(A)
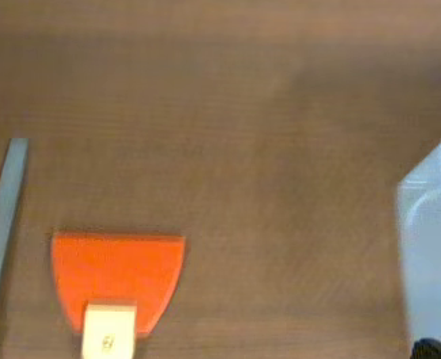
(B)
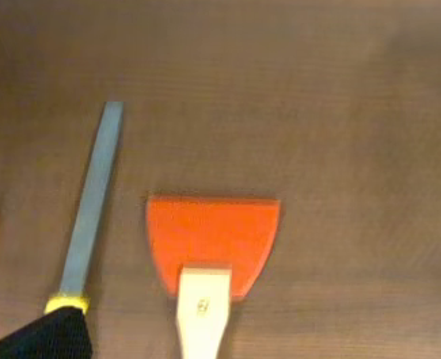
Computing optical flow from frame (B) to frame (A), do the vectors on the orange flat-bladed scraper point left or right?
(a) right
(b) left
b
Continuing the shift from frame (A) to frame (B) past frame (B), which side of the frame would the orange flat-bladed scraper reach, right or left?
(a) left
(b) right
b
